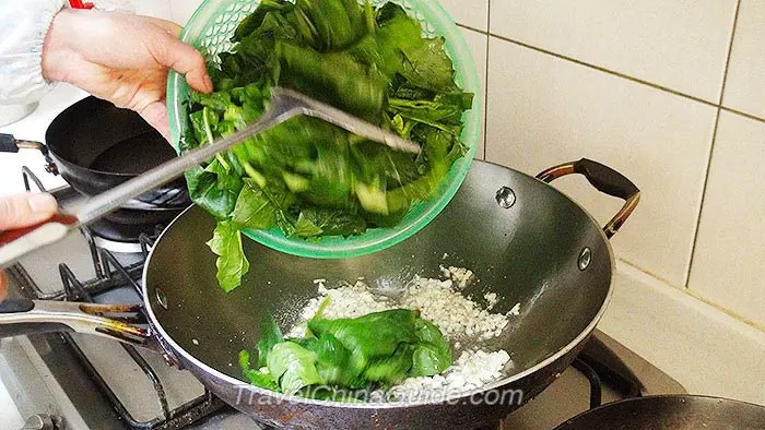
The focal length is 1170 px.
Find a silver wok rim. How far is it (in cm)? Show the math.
Pixel: (377, 406)
Edges: (161, 344), (597, 324)
Size in the image = √((597 − 161)² + (344 − 324)²) = 436 px
Actual size ≈ 29.2 cm
Distance = focal length × actual size / size in the image = 1170 × 29.2 / 436 = 78.4 cm
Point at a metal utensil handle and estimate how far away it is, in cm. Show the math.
Pixel: (173, 169)
Edges: (77, 215), (299, 112)
Size in the image = √((299 − 77)² + (215 − 112)²) = 245 px
Actual size ≈ 14.8 cm
Distance = focal length × actual size / size in the image = 1170 × 14.8 / 245 = 70.7 cm
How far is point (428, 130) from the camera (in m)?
0.860
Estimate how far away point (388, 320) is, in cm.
89.5
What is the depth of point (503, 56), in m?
0.985
